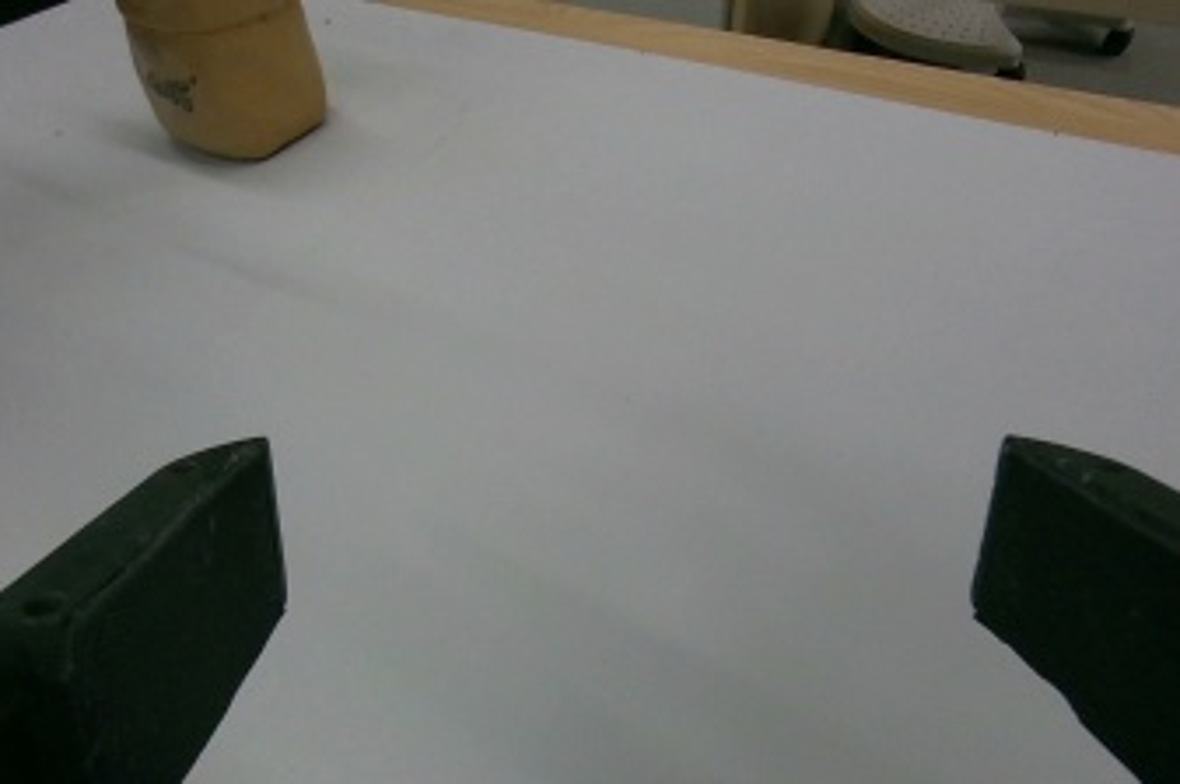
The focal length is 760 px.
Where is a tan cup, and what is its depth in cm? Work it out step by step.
Pixel: (225, 82)
Edges: (141, 80), (323, 80)
Size in pixels = 323 - 141 = 182 px
True size ≈ 7.7 cm
Distance from the camera = focal length * true size / size in pixels = 760 * 7.7 / 182 = 32.2 cm
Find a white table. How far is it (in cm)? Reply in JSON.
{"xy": [660, 299], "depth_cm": 26.1}
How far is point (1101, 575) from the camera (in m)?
0.08
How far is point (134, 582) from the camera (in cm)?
6.3
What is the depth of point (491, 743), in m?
0.16
